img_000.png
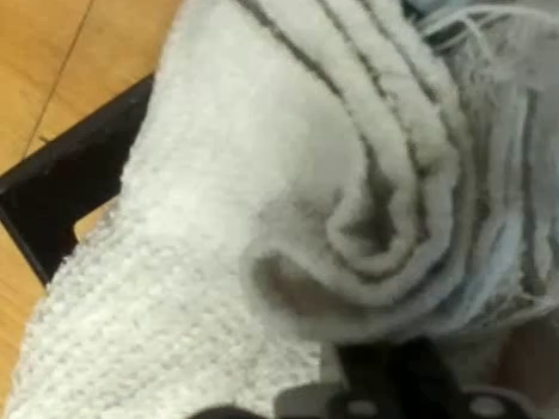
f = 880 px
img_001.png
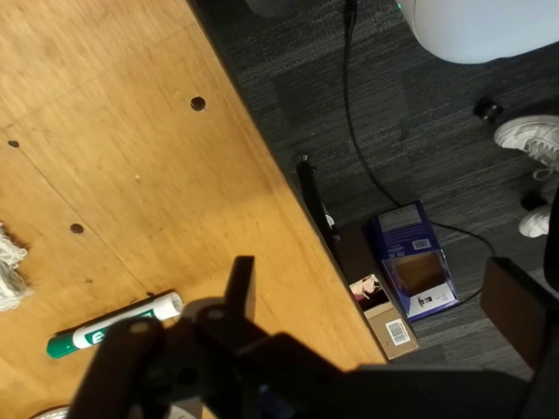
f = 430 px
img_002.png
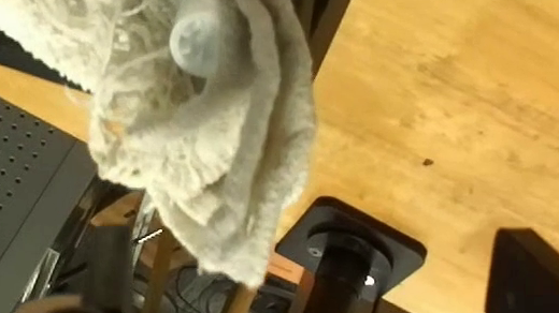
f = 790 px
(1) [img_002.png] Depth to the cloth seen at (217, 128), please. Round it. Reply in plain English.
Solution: The cloth seen at (217, 128) sits 18 cm from the camera.
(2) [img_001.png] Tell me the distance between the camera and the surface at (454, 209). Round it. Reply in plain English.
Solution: The surface at (454, 209) sits 136 cm from the camera.
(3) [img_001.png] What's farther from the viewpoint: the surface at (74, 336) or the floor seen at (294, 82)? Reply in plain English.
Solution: Ranking the surface at (74, 336) and the floor seen at (294, 82) by depth, the farther comes out as the floor seen at (294, 82).
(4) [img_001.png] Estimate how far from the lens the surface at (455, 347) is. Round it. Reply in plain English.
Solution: The distance from the camera to the surface at (455, 347) is 171 cm.
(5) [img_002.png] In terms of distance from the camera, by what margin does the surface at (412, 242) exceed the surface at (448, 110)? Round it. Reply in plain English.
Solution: The range offset of the surface at (412, 242) beyond the surface at (448, 110) is 9 cm.
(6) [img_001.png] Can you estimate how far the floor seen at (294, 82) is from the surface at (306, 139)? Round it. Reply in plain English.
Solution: The straight-line distance between the surface at (306, 139) and the floor seen at (294, 82) is 16 cm.
